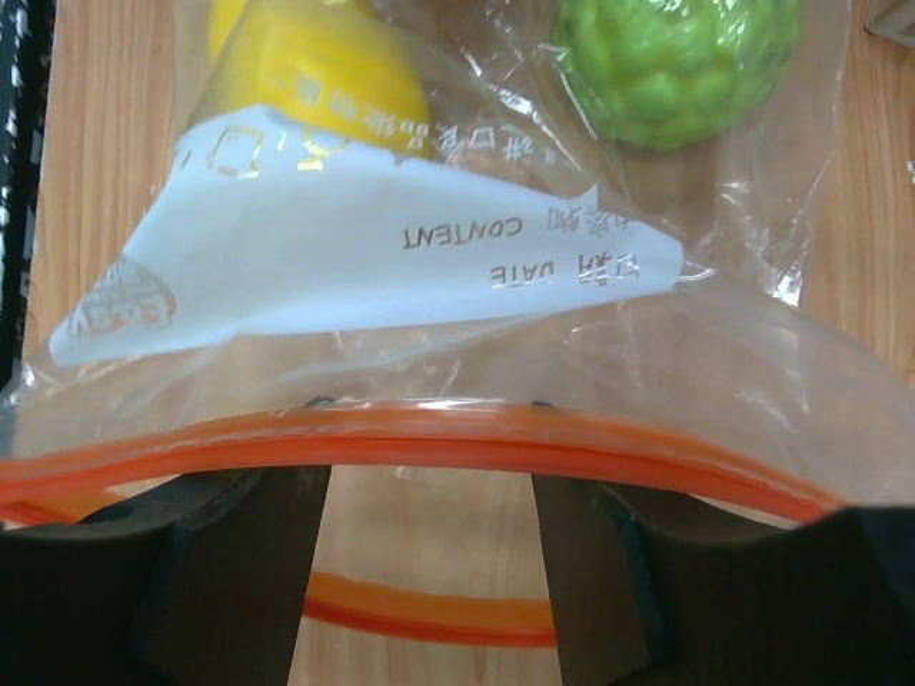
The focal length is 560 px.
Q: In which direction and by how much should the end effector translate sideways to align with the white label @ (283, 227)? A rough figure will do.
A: Left: 31 mm.
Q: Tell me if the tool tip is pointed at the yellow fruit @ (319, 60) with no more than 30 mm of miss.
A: No.
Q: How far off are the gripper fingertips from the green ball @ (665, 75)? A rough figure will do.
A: Roughly 137 mm.
